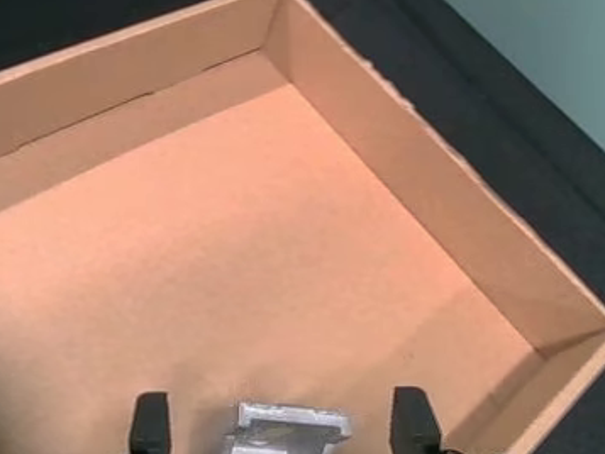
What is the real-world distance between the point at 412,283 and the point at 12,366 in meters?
0.158

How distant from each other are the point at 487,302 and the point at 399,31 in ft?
0.518

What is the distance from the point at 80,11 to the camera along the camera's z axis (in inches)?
11.72

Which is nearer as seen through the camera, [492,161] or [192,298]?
[192,298]

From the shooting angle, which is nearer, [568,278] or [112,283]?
[112,283]

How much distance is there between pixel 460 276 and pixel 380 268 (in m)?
0.037

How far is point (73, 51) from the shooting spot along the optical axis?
234mm

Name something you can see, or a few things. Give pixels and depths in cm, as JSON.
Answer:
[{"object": "box", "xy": [55, 87], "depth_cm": 23.7}]

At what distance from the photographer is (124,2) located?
310 millimetres

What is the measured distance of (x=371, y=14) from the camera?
0.365m

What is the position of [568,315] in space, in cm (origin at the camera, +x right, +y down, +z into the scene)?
(10.1, 3.4, 26.9)

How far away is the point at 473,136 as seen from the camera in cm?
34.3

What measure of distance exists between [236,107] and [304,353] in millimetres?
115

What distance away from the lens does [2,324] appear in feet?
0.705

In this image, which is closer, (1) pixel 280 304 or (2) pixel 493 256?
(1) pixel 280 304

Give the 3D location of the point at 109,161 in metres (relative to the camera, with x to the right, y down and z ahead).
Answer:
(-0.077, -0.026, 0.260)

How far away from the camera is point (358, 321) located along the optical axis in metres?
0.264

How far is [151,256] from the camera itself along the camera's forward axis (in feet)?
0.808
